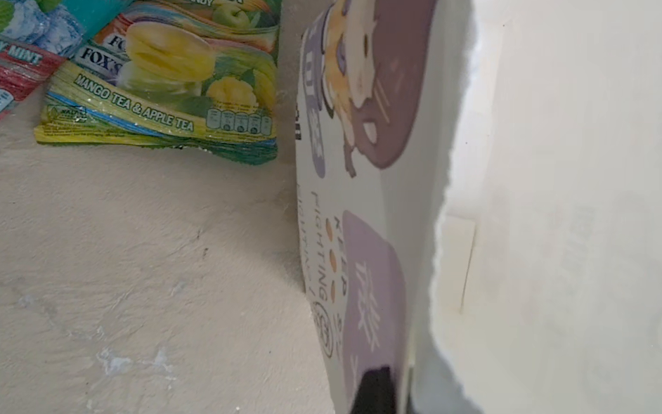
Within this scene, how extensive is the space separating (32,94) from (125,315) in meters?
0.13

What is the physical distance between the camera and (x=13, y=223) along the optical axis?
0.29m

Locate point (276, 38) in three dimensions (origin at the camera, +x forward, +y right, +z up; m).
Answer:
(0.327, -0.038, 0.112)

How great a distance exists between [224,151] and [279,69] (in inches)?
2.96

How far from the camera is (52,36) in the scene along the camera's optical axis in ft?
0.88

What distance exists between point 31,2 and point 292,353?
0.25 meters

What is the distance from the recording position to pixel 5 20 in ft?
0.87

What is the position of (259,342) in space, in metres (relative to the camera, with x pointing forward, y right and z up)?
(0.328, -0.043, -0.078)

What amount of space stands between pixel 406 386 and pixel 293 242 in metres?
0.26

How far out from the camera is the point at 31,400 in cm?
29.0

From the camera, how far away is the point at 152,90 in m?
0.29

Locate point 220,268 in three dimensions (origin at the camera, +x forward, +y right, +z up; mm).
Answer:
(324, -68, -34)

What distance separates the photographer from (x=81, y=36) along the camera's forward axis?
273 millimetres

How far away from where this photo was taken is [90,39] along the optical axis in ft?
0.94

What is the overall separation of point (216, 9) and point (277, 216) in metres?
0.14

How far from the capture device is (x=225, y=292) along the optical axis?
324 mm

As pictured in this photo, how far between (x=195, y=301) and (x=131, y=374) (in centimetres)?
4.7

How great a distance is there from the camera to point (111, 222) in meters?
0.31
